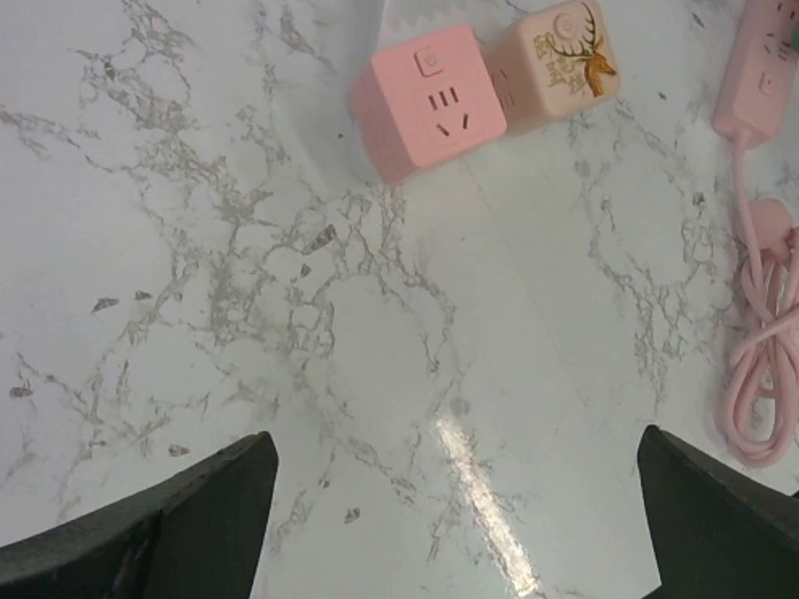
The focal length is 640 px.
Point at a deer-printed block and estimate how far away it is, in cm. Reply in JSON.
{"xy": [552, 68], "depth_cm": 34.5}
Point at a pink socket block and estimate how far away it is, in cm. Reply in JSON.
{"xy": [423, 100], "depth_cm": 31.9}
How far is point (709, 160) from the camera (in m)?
0.482
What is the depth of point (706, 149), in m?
0.483
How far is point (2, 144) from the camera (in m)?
0.347
